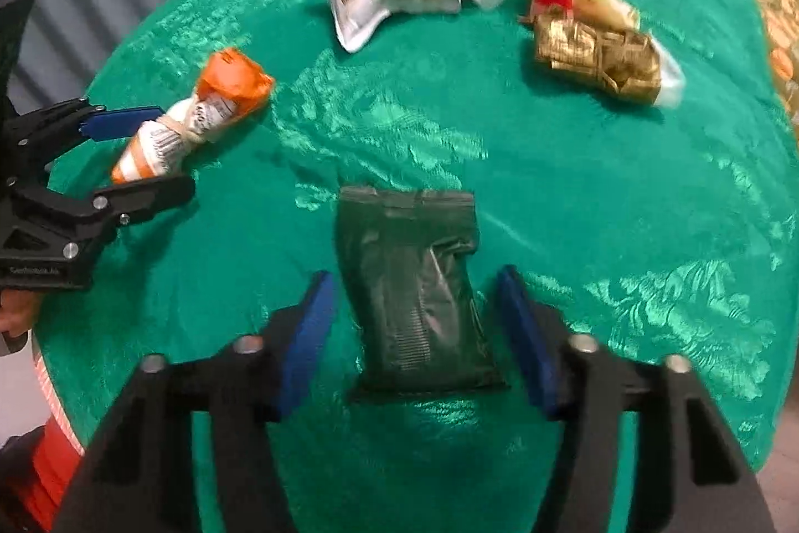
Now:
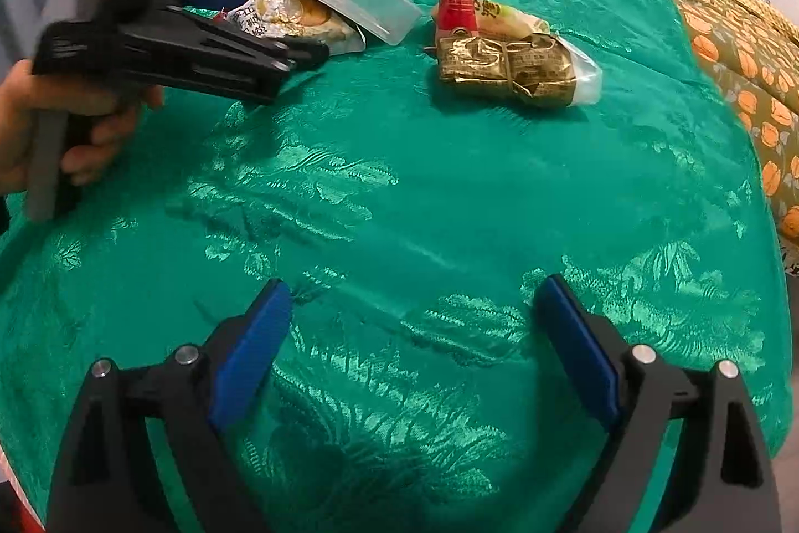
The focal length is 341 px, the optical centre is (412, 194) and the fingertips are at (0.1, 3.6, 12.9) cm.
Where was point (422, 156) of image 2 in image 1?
[511, 133]
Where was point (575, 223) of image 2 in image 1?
[638, 223]
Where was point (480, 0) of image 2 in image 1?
out of view
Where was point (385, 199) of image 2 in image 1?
[474, 171]
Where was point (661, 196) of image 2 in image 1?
[715, 212]
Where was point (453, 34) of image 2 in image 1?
[549, 11]
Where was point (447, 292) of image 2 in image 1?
[520, 268]
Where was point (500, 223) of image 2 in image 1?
[574, 211]
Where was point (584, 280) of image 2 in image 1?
[634, 279]
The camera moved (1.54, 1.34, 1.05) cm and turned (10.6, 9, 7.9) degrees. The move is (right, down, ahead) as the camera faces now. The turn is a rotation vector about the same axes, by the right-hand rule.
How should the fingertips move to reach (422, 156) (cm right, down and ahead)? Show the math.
Match in image 1: (511, 133)
Lens distortion: too large to triangulate
Depth ≈ 15.5 cm
Right of the camera = (x - centre x) · depth / focal length = (422 - 412) · 15.5 / 341 = 0.5 cm
Down from the camera = (y - centre y) · depth / focal length = (156 - 194) · 15.5 / 341 = -1.7 cm
From the fingertips = (right, down, depth) - fingertips = (0.5, -1.7, 15.5) - (0.1, 3.6, 12.9) = (0.4, -5.3, 2.6) cm
Between the fingers? no
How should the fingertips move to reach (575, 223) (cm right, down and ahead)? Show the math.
Match in image 1: (638, 223)
Lens distortion: too large to triangulate
Depth ≈ 12.9 cm
Right of the camera ≈ 6.7 cm
Down from the camera ≈ 1.2 cm
From the fingertips = (right, down, depth) - fingertips = (6.7, 1.2, 12.9) - (0.1, 3.6, 12.9) = (6.6, -2.4, 0.0) cm
Between the fingers? no
